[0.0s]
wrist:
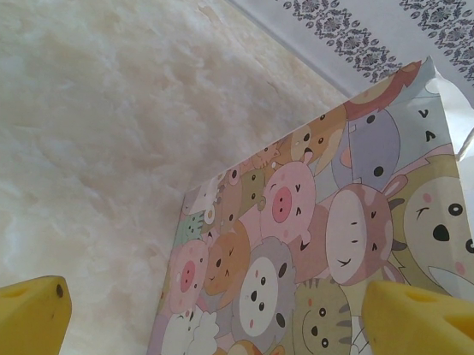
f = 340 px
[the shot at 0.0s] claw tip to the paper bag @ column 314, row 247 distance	12 cm
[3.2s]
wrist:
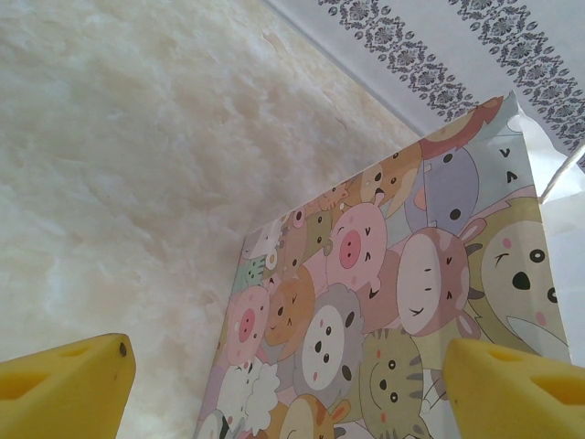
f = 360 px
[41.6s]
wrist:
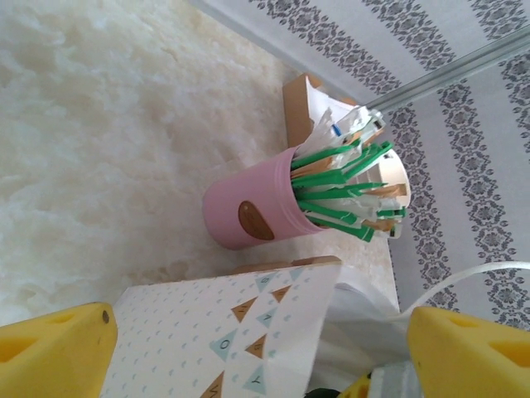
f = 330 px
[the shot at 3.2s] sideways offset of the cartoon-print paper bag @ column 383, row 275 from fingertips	5 cm to the right
